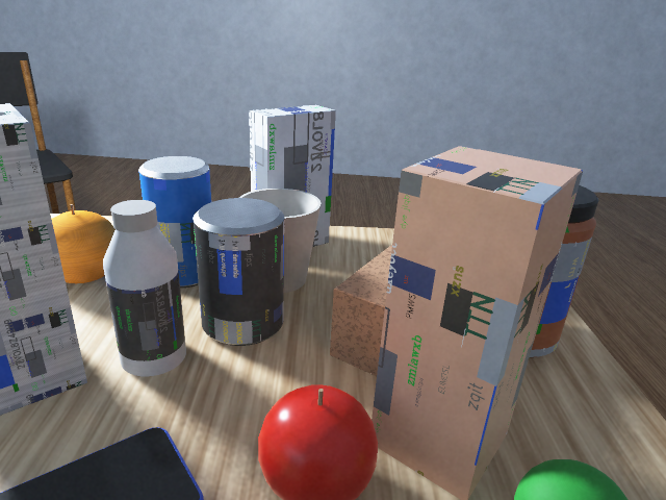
Operator: the point at (x=344, y=439) further from lens than the can at (x=240, y=270)
Robot: No.
Operator: Which sits further from the lens, the bottle at (x=144, y=292) or the box at (x=295, y=154)? Reply in plain English.
Robot: Comparing how far the box at (x=295, y=154) and the bottle at (x=144, y=292) are from the camera, the farther is the box.
Operator: How far is the point at (x=425, y=393) from me, looking through this camera? Reply in plain English.
Robot: Relative to the camera, the point at (x=425, y=393) sits at a depth of 28.2cm.
Operator: How far is the point at (x=425, y=393) located from the can at (x=240, y=270)? Reply in plain English.
Robot: From the point at (x=425, y=393) to the can at (x=240, y=270) it is 17.0cm.
Operator: Tell me: the point at (x=9, y=351) or the point at (x=316, y=153), which is nearer the camera? Reply in plain English.
Robot: Looking at the point at (x=9, y=351) and the point at (x=316, y=153), what sits nearer the lens is the point at (x=9, y=351).
